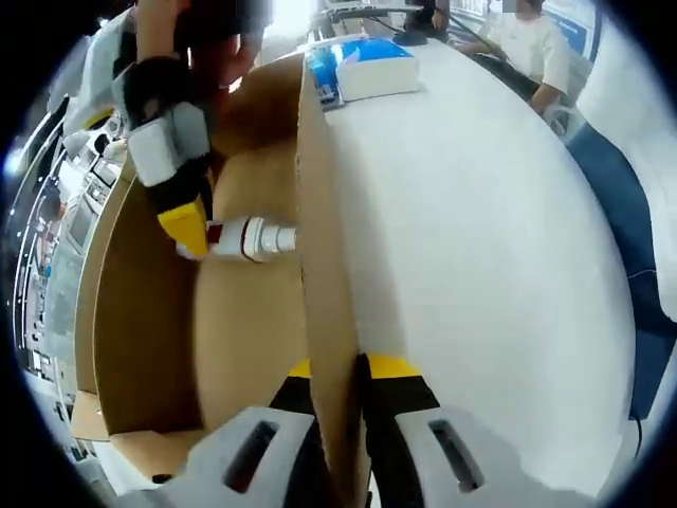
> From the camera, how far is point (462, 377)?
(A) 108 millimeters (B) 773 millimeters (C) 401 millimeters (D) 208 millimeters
A
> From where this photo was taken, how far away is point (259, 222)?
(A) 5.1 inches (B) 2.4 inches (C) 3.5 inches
A
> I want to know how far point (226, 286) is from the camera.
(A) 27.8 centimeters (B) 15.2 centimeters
B
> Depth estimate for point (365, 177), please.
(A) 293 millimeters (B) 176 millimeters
B
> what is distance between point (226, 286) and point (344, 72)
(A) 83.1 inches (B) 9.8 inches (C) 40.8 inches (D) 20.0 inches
B
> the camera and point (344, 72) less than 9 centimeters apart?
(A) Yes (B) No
B
